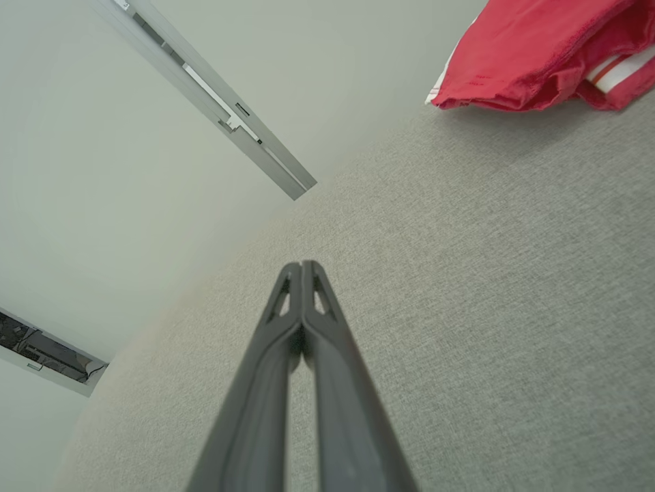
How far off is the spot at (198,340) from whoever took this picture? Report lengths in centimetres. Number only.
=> 40.2
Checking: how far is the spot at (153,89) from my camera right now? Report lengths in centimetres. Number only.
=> 66.2
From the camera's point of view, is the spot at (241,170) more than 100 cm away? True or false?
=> False.
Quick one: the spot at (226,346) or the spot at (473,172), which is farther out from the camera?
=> spot at (226,346)
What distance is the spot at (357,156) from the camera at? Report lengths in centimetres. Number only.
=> 45.4
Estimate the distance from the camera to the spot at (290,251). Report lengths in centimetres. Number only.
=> 38.3
